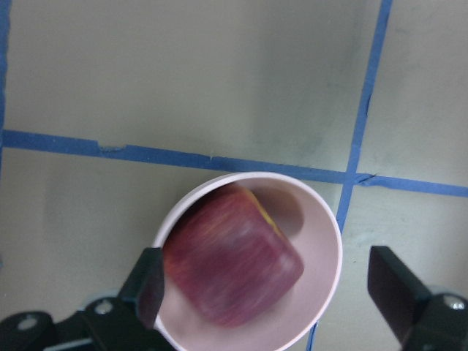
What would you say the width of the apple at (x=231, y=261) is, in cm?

Roughly 7 cm

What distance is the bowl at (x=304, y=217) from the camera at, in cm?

Roughly 23 cm

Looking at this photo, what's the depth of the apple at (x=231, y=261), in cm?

Roughly 20 cm

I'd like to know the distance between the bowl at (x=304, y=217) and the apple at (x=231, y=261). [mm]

Roughly 63 mm

